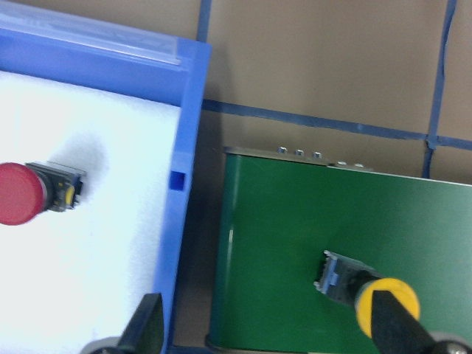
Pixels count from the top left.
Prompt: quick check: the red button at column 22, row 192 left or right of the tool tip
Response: left

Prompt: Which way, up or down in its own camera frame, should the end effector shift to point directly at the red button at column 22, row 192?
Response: up

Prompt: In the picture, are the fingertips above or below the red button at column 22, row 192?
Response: below

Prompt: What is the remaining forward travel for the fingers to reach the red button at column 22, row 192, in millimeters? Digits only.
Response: 49

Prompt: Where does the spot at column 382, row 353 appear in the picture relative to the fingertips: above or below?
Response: below

